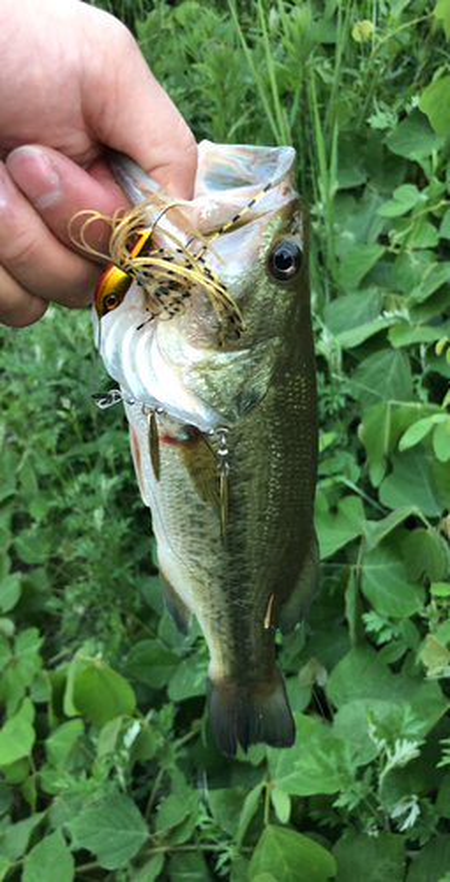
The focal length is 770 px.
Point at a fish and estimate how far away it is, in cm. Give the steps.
Pixel: (221, 411)
Endpoints: (200, 147), (247, 745)
Apparent size = √((247 - 200)² + (745 - 147)²) = 600 px
Actual size ≈ 23.0 cm
Depth = focal length · actual size / apparent size = 770 · 23.0 / 600 = 29.5 cm
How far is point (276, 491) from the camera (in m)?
0.313
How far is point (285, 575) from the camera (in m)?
0.333
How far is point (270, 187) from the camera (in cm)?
28.2
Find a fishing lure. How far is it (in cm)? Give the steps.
Pixel: (165, 291)
Endpoints: (143, 203), (225, 538)
Apparent size = √((225 - 143)² + (538 - 203)²) = 345 px
Actual size ≈ 12.5 cm
Depth = focal length · actual size / apparent size = 770 · 12.5 / 345 = 27.9 cm
